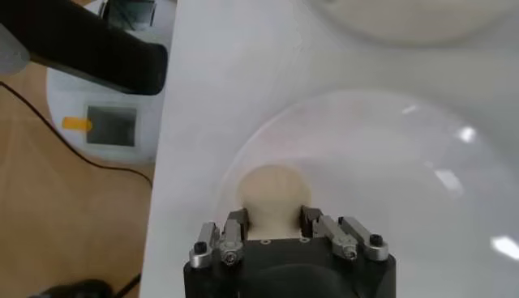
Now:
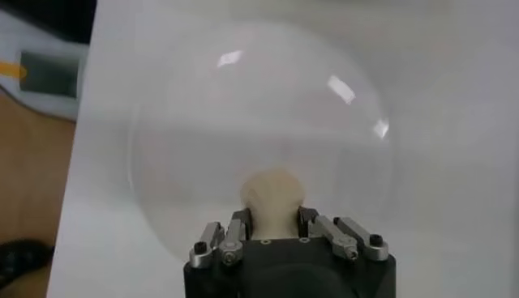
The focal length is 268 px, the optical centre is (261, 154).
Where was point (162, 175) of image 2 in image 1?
hidden
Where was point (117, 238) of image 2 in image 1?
out of view
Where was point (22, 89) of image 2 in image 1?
[88, 141]
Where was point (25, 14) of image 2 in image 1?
[92, 75]
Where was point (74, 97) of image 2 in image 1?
[132, 145]
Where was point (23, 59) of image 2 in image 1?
[90, 113]
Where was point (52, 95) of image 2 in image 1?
[113, 145]
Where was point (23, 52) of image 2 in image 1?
[89, 107]
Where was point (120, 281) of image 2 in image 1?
out of view
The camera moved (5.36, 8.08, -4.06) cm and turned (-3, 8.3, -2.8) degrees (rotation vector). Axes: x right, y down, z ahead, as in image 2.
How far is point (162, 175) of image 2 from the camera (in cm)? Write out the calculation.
In image 1: hidden, so can't triangulate
Depth by eye ≈ 32.1 cm
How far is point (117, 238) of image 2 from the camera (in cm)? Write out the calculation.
In image 1: out of view, so can't triangulate
Depth by eye ≈ 31.5 cm
